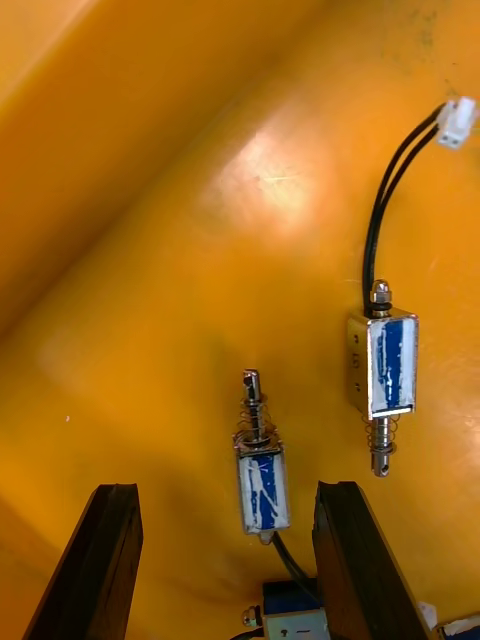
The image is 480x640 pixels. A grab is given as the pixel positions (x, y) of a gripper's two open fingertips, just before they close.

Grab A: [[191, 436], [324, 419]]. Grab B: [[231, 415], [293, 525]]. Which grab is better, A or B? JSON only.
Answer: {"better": "A", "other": "blocked"}

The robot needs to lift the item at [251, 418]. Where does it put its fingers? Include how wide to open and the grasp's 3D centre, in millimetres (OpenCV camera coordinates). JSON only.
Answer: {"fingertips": [[202, 449], [316, 438]], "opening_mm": 38, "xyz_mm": [10, 45, 131]}

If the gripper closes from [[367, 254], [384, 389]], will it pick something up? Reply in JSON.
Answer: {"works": false, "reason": "too_narrow"}

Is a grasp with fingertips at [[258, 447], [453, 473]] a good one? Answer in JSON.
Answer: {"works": false, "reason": "off_balance"}

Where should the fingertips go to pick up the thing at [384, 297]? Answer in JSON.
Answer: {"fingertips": [[311, 298], [444, 307]]}

